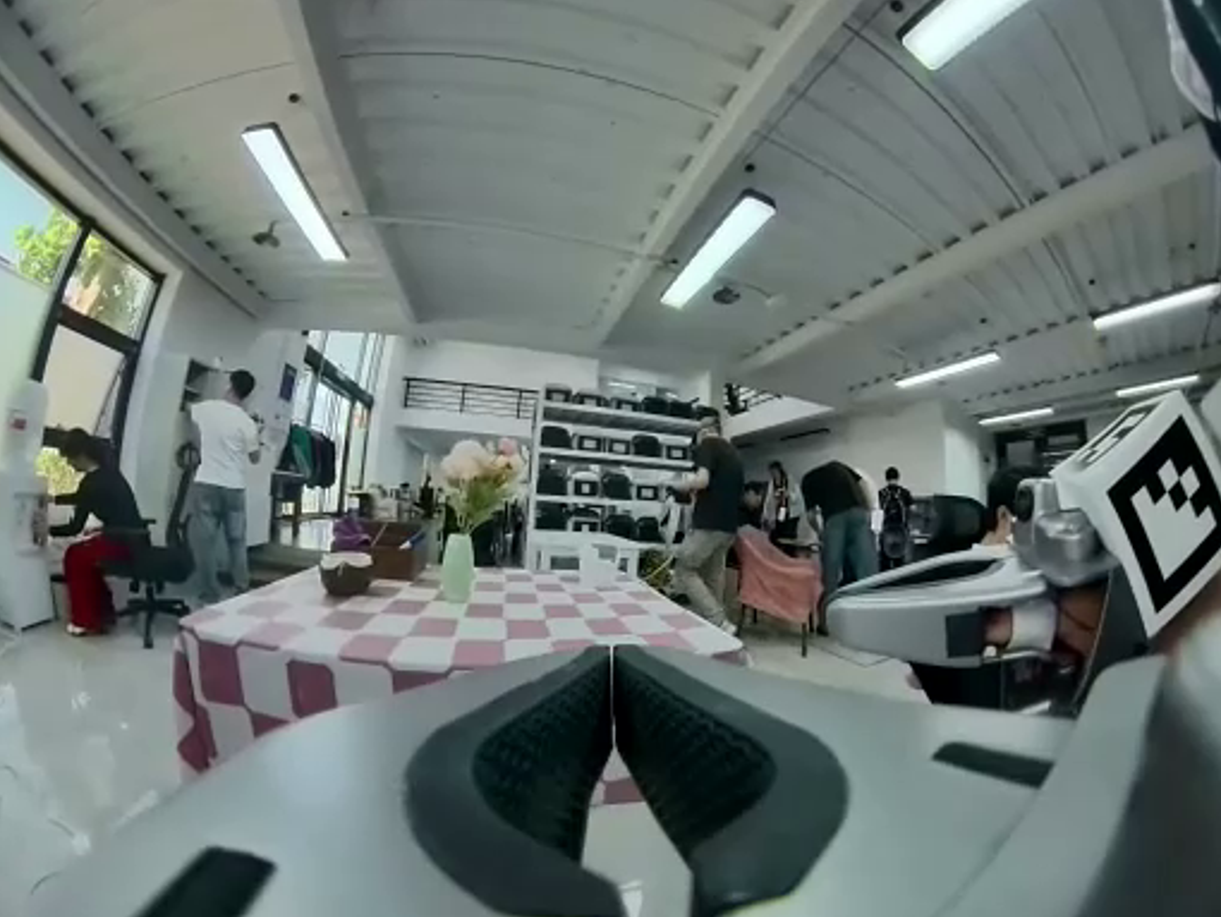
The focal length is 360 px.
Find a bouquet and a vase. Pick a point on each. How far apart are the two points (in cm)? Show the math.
Bouquet: pixel (482, 475), depth ≈ 65.4 cm
Vase: pixel (456, 583), depth ≈ 60.3 cm
Offset in the image plane ≈ 19.6 cm
Depth offset = 65.4 - 60.3 = 5.1 cm
Distance = √(offset in the image plane² + depth offset²) = √(19.6² + 5.1²) = 20.3 cm
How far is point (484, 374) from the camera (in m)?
5.400
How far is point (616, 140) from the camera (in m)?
1.538
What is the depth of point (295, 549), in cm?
301.7
